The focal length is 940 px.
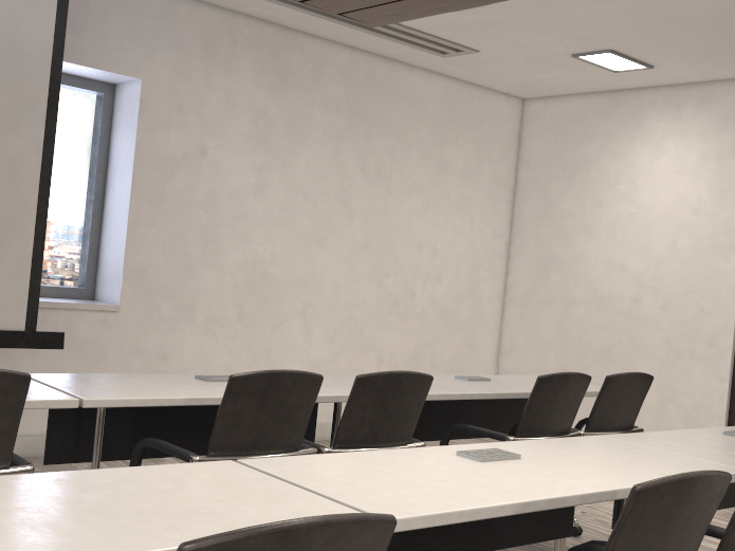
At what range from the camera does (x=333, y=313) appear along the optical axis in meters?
7.01

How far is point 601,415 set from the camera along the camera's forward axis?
14.3 feet

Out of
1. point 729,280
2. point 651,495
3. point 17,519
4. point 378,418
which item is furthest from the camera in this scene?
point 729,280

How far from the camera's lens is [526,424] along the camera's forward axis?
4.01m

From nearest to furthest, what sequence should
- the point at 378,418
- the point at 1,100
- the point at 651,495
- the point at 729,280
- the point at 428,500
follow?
1. the point at 651,495
2. the point at 428,500
3. the point at 378,418
4. the point at 1,100
5. the point at 729,280

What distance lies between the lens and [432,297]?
766 cm

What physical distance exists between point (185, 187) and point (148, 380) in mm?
2704

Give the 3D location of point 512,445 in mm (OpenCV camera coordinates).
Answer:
(458, 537, 2950)

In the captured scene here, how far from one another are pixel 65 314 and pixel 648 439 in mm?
3686

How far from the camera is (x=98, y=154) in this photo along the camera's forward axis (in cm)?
615

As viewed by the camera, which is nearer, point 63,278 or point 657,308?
point 63,278

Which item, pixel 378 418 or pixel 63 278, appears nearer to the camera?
pixel 378 418

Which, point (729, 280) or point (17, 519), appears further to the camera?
point (729, 280)

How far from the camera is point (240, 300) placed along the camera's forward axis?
6.48 metres

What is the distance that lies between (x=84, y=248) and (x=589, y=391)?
3.38 m

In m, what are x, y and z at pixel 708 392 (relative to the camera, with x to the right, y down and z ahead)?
(2.45, 0.84, 6.68)

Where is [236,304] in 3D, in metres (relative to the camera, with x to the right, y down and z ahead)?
(-0.90, 0.20, 6.46)

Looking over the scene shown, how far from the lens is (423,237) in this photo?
7.55 meters

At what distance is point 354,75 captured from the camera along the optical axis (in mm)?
6988

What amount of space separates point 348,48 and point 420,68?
0.73m

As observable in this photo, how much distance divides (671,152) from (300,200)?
9.26 ft

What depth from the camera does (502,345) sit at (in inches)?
322

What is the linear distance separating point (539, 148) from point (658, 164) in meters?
1.20
